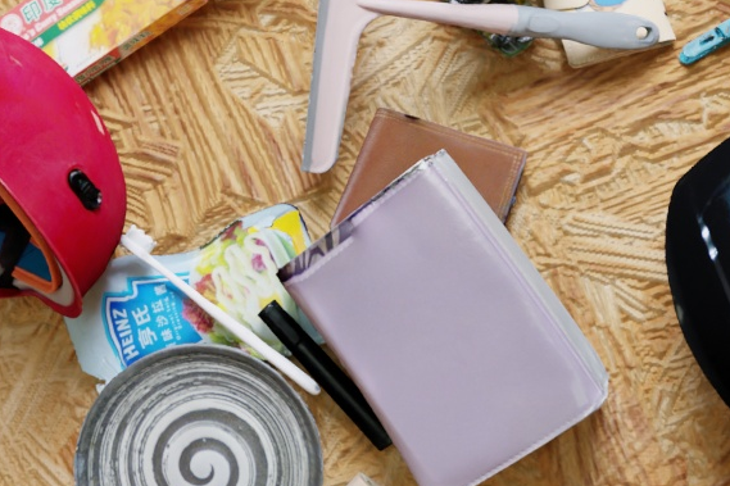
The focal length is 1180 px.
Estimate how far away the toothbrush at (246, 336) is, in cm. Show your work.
Opposite edges: (125, 233), (320, 388)
True span parallel to the image plane ~ 17.6 cm
Apparent span = sqrt((320 - 125)**2 + (388 - 233)**2) = 249 px
Depth = focal length * true span / apparent span = 1180 * 17.6 / 249 = 83.4 cm
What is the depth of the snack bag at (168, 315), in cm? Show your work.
Opposite edges: (65, 322), (311, 242)
True span parallel to the image plane ~ 18.8 cm
Apparent span = sqrt((311 - 65)**2 + (322 - 242)**2) = 259 px
Depth = focal length * true span / apparent span = 1180 * 18.8 / 259 = 85.7 cm
